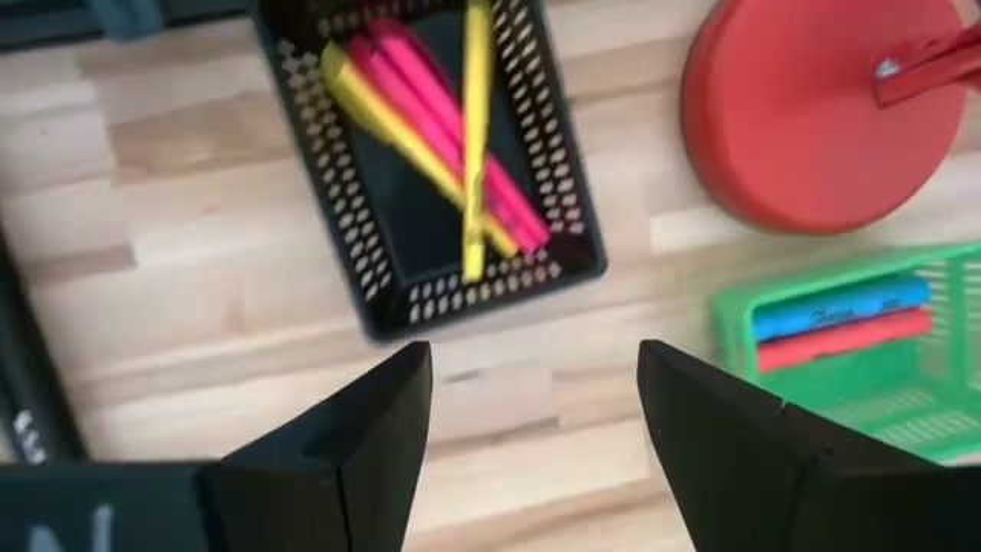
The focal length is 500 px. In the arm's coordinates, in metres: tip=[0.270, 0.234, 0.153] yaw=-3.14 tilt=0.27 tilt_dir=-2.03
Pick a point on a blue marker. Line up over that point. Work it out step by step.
Blue marker: at (836, 307)
Spot straight below the gripper: (486, 294)
Error right in the image ≈ 0.203 m
Error up in the image ≈ -0.016 m
Image right, in the arm's axes = (cos(yaw), sin(yaw)) = (cos(-3.14), sin(-3.14)) = (-1.000, -0.002)
Image up, in the arm's axes = (-sin(yaw), cos(yaw)) = (0.002, -1.000)
Move = error right * image right + error up * image up = 0.203 * (-1.000, -0.002) + (-0.016) * (0.002, -1.000) = (-0.203, 0.016) m
New position = tip + move = (0.270, 0.234) + (-0.203, 0.016) = (0.067, 0.250) m
Length of the move = sqrt((-0.203)^2 + 0.016^2) = 0.204 m
Lined up before the move (within 0.02 m)? 0.204 >= 0.02, so no
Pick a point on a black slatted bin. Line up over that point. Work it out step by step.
Black slatted bin: at (393, 221)
Spot straight below the gripper: (486, 294)
Error right in the image ≈ -0.045 m
Error up in the image ≈ 0.033 m
Image right, in the arm's axes = (cos(yaw), sin(yaw)) = (cos(-3.14), sin(-3.14)) = (-1.000, -0.002)
Image up, in the arm's axes = (-sin(yaw), cos(yaw)) = (0.002, -1.000)
Move = error right * image right + error up * image up = -0.045 * (-1.000, -0.002) + 0.033 * (0.002, -1.000) = (0.045, -0.033) m
New position = tip + move = (0.270, 0.234) + (0.045, -0.033) = (0.315, 0.201) m
Length of the move = sqrt(0.045^2 + (-0.033)^2) = 0.056 m
Lined up before the move (within 0.02 m)? 0.056 >= 0.02, so no
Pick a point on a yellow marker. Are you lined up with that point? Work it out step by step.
Yellow marker: at (356, 94)
Spot straight below the gripper: (486, 294)
Error right in the image ≈ -0.059 m
Error up in the image ≈ 0.093 m
Image right, in the arm's axes = (cos(yaw), sin(yaw)) = (cos(-3.14), sin(-3.14)) = (-1.000, -0.002)
Image up, in the arm's axes = (-sin(yaw), cos(yaw)) = (0.002, -1.000)
Move = error right * image right + error up * image up = -0.059 * (-1.000, -0.002) + 0.093 * (0.002, -1.000) = (0.059, -0.093) m
New position = tip + move = (0.270, 0.234) + (0.059, -0.093) = (0.329, 0.141) m
Length of the move = sqrt(0.059^2 + (-0.093)^2) = 0.110 m
Lined up (within 0.02 m)? 0.110 >= 0.02, so no
